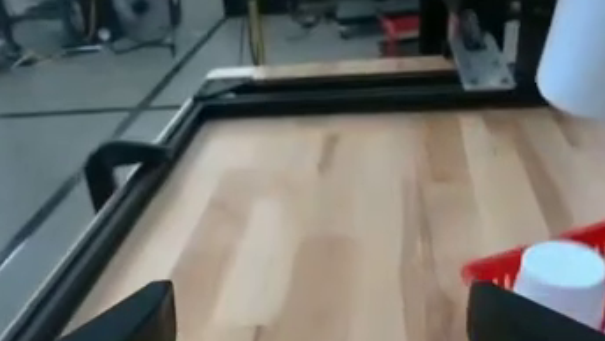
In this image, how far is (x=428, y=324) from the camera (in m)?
0.34

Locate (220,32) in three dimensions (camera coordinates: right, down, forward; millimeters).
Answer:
(-587, -978, 4103)

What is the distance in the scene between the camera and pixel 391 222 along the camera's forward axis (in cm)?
43.2

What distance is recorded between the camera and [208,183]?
1.684 ft

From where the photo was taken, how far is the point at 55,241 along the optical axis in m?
1.97

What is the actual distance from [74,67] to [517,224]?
12.533 feet

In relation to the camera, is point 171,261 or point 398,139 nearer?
point 171,261

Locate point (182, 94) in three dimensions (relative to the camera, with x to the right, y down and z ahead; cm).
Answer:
(-66.8, -42.0, 315.2)

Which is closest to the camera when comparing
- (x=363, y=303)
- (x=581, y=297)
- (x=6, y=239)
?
(x=581, y=297)

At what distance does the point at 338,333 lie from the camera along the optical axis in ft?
1.10

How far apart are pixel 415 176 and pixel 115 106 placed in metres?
2.84

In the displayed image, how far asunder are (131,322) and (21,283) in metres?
1.93

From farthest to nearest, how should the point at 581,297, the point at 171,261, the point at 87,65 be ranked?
the point at 87,65 → the point at 171,261 → the point at 581,297

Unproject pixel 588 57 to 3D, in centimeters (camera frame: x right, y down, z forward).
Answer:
(8.6, -3.4, 17.9)

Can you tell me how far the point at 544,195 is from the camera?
445mm

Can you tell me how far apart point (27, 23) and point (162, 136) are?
413.2cm

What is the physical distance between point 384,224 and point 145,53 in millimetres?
3723

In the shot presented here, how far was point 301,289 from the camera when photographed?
374 mm

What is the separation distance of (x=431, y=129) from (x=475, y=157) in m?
0.07

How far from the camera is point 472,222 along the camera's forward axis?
1.387 ft

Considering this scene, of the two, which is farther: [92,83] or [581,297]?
[92,83]

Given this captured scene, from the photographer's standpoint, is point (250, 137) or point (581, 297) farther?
point (250, 137)

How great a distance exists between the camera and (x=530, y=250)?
0.895 ft
